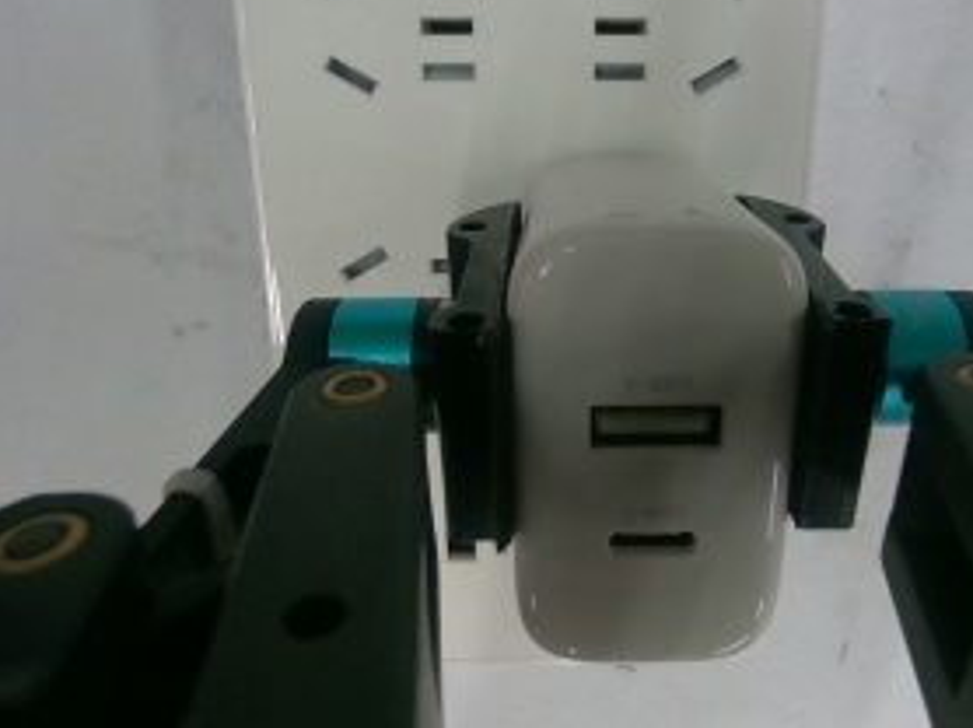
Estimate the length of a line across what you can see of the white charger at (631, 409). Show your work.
Actual span ≈ 3.2 cm
Endpoints: (516, 409), (792, 409)
Apparent span = 792 - 516 = 276 px
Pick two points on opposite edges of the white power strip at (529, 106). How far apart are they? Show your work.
Actual span ≈ 8.3 cm
Endpoints: (250, 106), (810, 106)
Apparent span = 810 - 250 = 560 px
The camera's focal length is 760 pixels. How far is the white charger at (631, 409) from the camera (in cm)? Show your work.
Distance from the camera = focal length * actual span / apparent span = 760 * 3.2 / 276 = 8.8 cm
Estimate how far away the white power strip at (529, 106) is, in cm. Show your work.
Distance from the camera = focal length * actual span / apparent span = 760 * 8.3 / 560 = 11.3 cm
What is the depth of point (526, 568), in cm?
9.5
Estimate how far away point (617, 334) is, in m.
0.084
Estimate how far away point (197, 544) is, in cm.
6.9
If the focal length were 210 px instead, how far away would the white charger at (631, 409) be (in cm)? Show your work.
Distance from the camera = focal length * actual span / apparent span = 210 * 3.2 / 276 = 2.4 cm
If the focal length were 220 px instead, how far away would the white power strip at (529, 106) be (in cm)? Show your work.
Distance from the camera = focal length * actual span / apparent span = 220 * 8.3 / 560 = 3.3 cm
